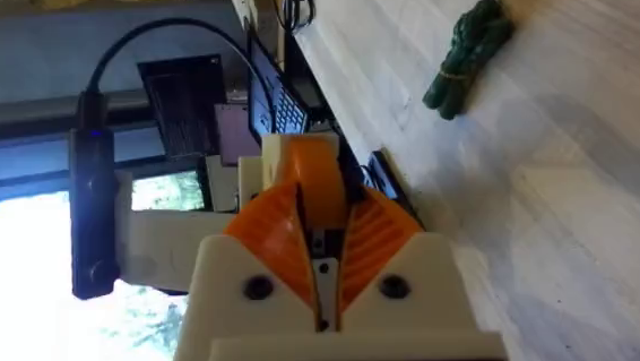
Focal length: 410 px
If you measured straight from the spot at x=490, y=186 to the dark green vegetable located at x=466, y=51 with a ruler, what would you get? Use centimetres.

11 centimetres

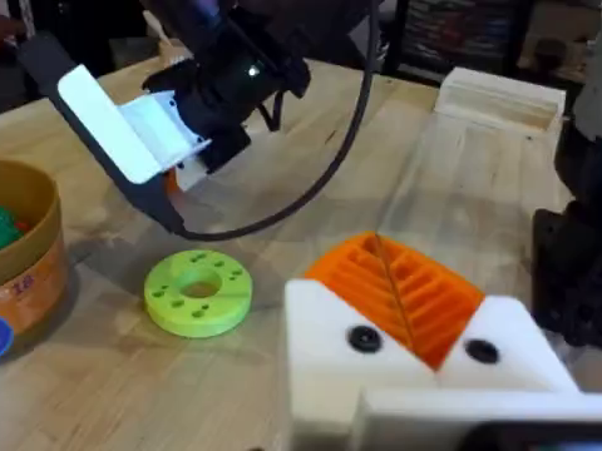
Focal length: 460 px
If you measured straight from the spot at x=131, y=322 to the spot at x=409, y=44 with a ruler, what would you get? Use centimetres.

174 centimetres

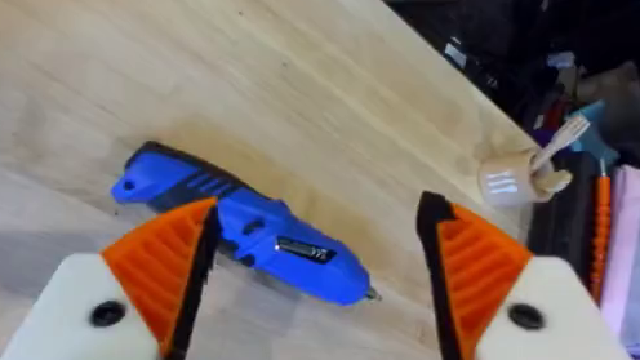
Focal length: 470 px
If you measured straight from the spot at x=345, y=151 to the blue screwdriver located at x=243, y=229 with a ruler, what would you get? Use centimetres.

15 centimetres

